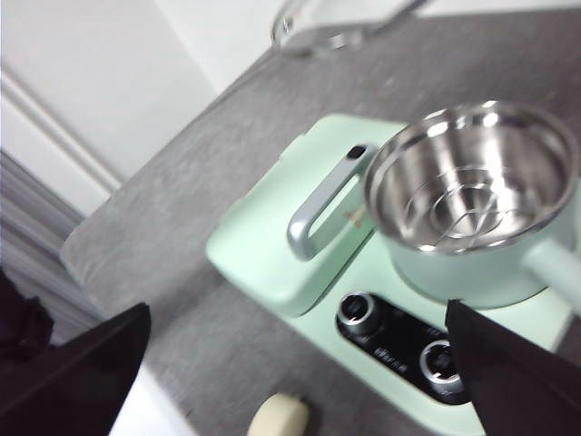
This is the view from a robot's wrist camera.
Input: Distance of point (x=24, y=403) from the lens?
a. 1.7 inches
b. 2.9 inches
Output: b. 2.9 inches
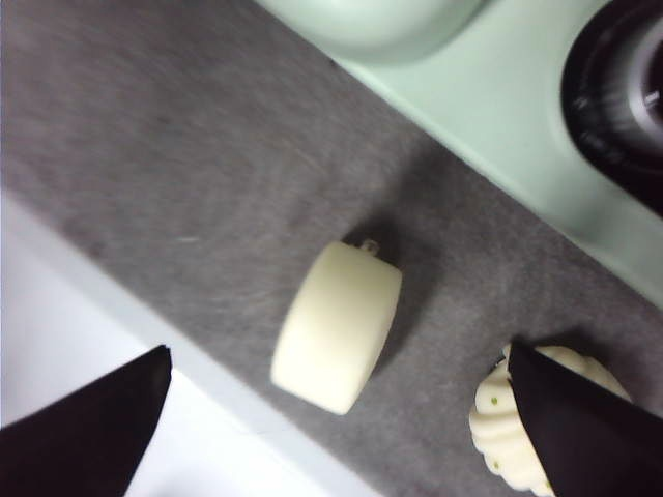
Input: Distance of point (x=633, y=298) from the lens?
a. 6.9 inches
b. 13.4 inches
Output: a. 6.9 inches
